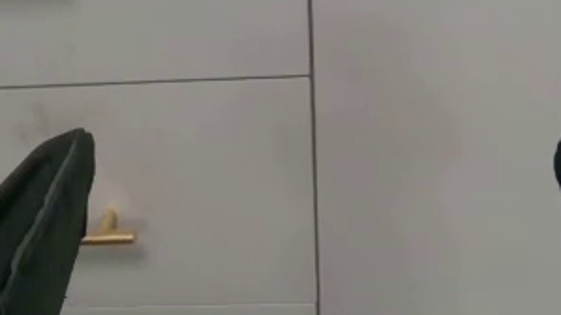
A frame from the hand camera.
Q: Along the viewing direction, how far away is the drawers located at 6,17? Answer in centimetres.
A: 35.2
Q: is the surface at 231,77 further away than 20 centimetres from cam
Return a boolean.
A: True
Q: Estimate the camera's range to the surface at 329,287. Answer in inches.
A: 19.6
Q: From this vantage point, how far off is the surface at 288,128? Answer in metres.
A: 0.397
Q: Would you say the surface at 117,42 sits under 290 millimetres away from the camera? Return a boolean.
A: False
